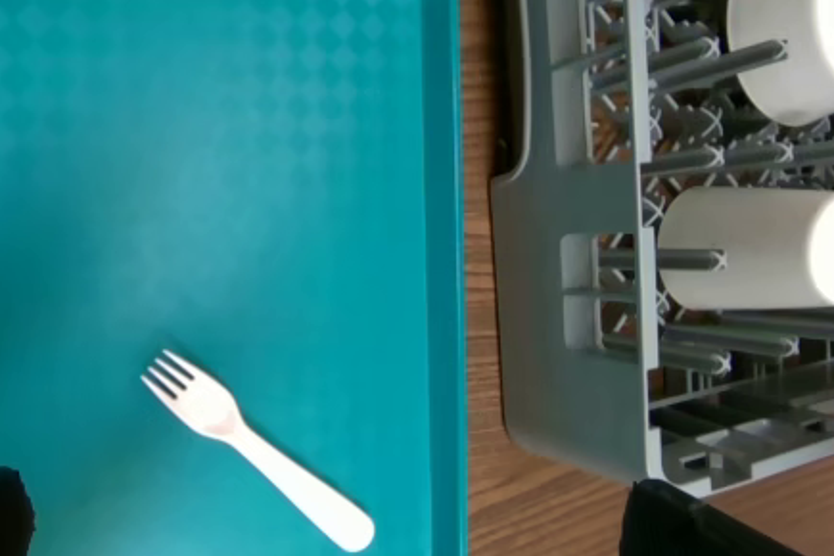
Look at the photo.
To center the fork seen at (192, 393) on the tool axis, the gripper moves 6.7 centimetres to the left and 11.3 centimetres down.
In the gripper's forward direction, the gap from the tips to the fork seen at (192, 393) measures 18.1 centimetres.
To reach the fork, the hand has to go left.
